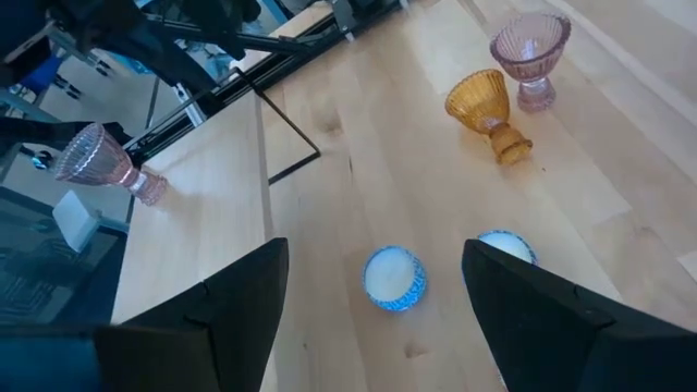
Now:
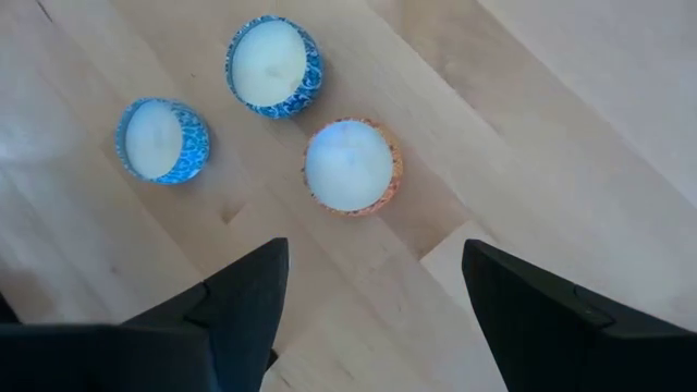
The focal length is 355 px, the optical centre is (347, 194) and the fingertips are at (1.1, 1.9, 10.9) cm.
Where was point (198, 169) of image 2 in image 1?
[407, 307]
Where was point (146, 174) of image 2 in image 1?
[373, 295]
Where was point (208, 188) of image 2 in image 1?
[404, 324]
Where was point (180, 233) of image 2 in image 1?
[368, 346]
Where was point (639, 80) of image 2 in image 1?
out of view
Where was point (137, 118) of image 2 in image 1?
[385, 255]
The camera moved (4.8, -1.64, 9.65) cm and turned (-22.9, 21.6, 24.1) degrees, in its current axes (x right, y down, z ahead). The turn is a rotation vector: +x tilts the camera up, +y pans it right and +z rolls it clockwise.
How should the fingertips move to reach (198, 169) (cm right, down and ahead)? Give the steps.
Match in image 1: (407, 307)
Lens distortion: small
Corrected for the turn = (407, 307) rotated by (22.9, -21.6, -24.1) degrees = (284, 159)
Parallax in x = 284 − 198 = 86 px
Pixels from centre = 284 − 347 = -63 px
Depth = (focal length × move right − pixels from centre × move ahead) / parallax = (355 × 4.8 − (-63) × 9.65) / 86 = (1704 − (-607.95)) / 86 = 2311.95 / 86 = 26.9 cm
Right of the camera = (x − centre x) × depth / focal length = (198 − 347) × 26.9 / 355 = -11.3 cm
Down from the camera = (y − centre y) × depth / focal length = (169 − 194) × 26.9 / 355 = -1.9 cm
From the fingertips = (right, down, depth) − fingertips = (-11.3, -1.9, 26.9) − (1.1, 1.9, 10.9) = (-12.4, -3.8, 16.0) cm
If I closed now, would that point be between the fingertips? no
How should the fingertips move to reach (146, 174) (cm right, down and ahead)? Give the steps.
Match in image 1: (373, 295)
Lens distortion: small
Corrected for the turn = (373, 295) rotated by (22.9, -21.6, -24.1) degrees = (249, 163)
Parallax in x = 249 − 146 = 103 px
Pixels from centre = 249 − 347 = -98 px
Depth = (focal length × move right − pixels from centre × move ahead) / parallax = (355 × 4.8 − (-98) × 9.65) / 103 = (1704 − (-945.7)) / 103 = 2649.7 / 103 = 25.7 cm
Right of the camera ≈ -14.7 cm
Down from the camera ≈ -1.5 cm
From the fingertips = (right, down, depth) − fingertips = (-14.7, -1.5, 25.7) − (1.1, 1.9, 10.9) = (-15.8, -3.4, 14.8) cm
If I closed now, would that point be between the fingertips? no
